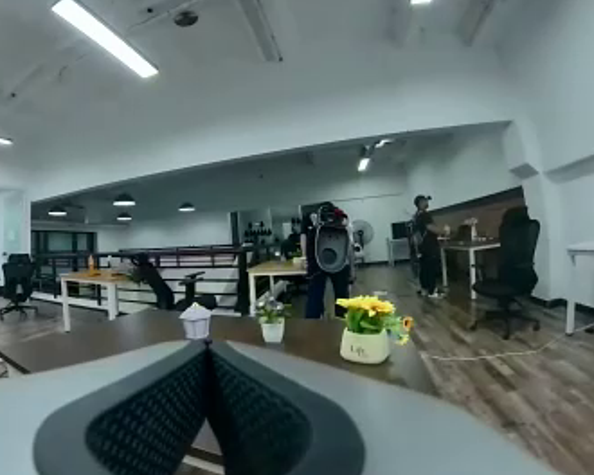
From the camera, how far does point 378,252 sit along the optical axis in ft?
18.194

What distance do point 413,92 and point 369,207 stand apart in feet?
9.143

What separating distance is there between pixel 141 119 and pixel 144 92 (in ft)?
1.494

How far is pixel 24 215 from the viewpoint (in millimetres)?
3442

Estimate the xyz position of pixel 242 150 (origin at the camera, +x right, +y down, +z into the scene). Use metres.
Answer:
(-0.643, -1.079, 3.181)

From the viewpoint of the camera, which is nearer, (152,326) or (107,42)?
(152,326)

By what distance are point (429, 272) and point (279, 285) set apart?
2436 millimetres

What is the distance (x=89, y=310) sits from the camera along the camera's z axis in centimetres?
355.4

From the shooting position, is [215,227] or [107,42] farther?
[215,227]

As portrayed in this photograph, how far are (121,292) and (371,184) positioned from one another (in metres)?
4.913

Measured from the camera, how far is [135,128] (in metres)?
3.355

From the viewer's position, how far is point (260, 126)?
3.140 meters

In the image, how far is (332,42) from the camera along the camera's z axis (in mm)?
2951

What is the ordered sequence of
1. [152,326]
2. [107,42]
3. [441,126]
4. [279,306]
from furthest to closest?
[441,126] > [107,42] > [152,326] > [279,306]

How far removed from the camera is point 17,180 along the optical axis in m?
3.271

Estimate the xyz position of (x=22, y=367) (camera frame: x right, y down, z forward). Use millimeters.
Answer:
(-715, 404, 467)

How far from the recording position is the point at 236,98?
3.162 metres

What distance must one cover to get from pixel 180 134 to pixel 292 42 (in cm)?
189.6

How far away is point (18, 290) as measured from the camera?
8.611 feet

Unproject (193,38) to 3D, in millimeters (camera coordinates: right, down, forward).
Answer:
(-1073, -2334, 2489)

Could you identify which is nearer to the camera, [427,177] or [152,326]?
[152,326]

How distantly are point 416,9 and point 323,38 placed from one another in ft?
3.717

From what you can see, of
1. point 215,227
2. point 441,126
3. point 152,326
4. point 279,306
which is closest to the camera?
point 279,306
